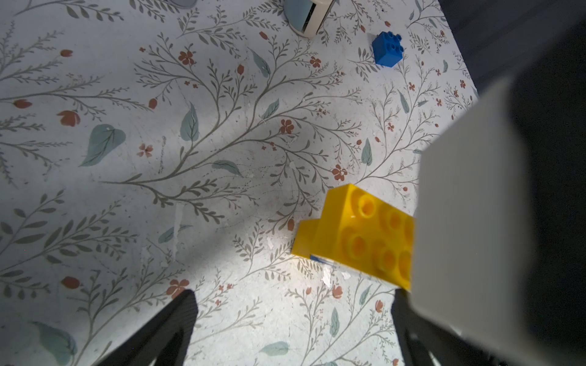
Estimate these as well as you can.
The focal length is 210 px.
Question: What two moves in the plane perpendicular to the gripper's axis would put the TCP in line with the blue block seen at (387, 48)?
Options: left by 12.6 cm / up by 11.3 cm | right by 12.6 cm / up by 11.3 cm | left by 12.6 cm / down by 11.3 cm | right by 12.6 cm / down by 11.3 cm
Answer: right by 12.6 cm / up by 11.3 cm

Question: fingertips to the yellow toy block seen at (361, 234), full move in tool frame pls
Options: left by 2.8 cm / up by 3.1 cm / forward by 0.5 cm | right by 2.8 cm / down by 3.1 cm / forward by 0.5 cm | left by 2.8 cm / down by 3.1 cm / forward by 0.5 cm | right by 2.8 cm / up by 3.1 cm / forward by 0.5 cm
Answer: right by 2.8 cm / up by 3.1 cm / forward by 0.5 cm

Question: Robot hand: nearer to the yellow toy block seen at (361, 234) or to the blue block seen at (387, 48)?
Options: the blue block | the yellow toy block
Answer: the yellow toy block

